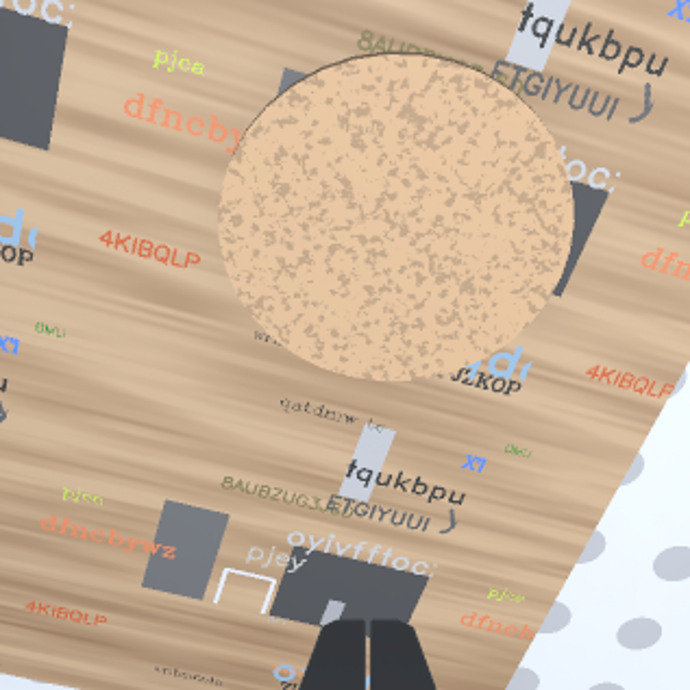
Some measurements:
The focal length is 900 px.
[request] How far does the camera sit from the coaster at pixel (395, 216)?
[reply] It's 257 millimetres away.
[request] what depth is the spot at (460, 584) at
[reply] 337 millimetres or so.
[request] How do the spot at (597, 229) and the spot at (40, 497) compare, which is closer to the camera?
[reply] It's the spot at (597, 229).
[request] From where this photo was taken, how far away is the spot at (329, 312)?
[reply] The camera is 274 millimetres from the spot at (329, 312).
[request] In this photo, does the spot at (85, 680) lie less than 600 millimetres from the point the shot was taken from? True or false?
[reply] true
